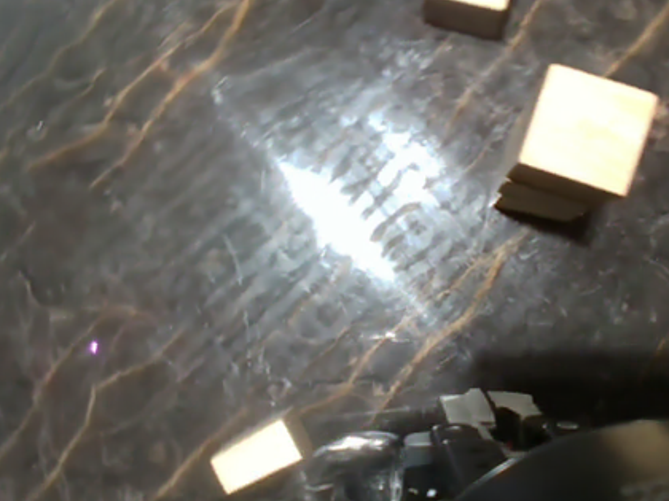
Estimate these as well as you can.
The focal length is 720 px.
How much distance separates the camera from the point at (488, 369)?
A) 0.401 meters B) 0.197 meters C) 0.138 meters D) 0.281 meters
D) 0.281 meters
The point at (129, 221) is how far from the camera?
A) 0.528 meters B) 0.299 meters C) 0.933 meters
B) 0.299 meters
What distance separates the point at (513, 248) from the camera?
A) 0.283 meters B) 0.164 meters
A) 0.283 meters
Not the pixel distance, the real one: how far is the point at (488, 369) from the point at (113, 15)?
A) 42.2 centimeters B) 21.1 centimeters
B) 21.1 centimeters
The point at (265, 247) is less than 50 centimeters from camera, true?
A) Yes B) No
A) Yes
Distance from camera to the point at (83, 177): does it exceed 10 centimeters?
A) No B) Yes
B) Yes
